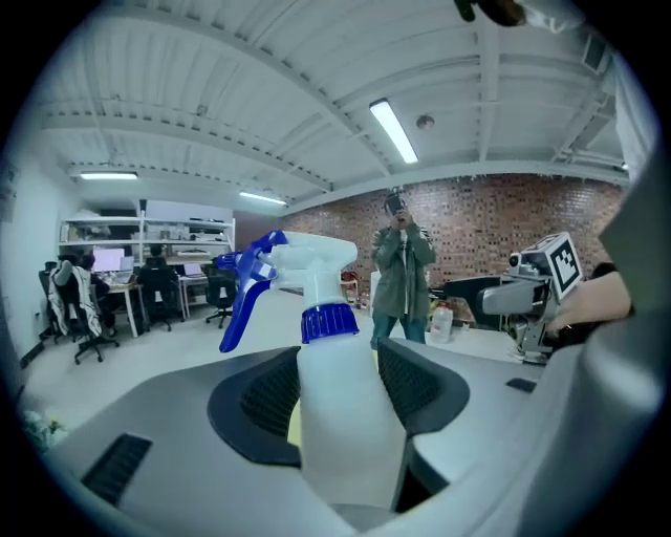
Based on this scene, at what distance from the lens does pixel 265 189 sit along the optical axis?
3.51m

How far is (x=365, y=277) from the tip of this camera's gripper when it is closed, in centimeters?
308.0

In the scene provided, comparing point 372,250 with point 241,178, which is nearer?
point 372,250

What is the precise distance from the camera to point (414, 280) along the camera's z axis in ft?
2.99

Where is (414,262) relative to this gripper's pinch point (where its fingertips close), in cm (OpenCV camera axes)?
(48.0, -6.9, 83.7)

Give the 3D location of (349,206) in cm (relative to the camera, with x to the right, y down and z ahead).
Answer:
(25.6, -128.6, 330.2)

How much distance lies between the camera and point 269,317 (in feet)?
8.77

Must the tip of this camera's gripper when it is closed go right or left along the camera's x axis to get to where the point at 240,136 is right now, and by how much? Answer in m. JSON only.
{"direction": "left", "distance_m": 1.414}

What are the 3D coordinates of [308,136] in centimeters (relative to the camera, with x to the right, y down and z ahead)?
(-42.2, -186.8, 190.7)

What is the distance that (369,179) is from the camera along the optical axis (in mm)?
3069

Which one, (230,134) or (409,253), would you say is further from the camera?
(230,134)

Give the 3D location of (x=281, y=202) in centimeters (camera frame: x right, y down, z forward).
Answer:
(-134.4, -149.0, 351.5)

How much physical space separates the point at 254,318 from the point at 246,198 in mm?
3076

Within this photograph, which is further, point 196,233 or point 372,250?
point 196,233

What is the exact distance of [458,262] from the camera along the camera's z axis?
214.6 cm

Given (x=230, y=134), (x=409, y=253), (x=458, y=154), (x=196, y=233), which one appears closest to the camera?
(x=409, y=253)

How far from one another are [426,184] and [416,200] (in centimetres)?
34.9

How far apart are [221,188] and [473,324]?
5.55 meters

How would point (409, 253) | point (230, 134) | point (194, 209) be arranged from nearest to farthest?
point (409, 253), point (230, 134), point (194, 209)

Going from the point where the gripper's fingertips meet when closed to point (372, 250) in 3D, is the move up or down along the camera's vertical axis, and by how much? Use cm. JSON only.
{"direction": "up", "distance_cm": 16.2}

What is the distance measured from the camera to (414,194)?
2528 mm

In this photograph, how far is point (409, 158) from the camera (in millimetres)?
1821

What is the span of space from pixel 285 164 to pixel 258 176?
0.85 m

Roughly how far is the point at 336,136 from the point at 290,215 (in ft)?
9.57

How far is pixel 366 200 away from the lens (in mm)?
3067

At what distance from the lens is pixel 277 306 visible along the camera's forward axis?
326.4cm

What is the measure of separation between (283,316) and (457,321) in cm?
298.9
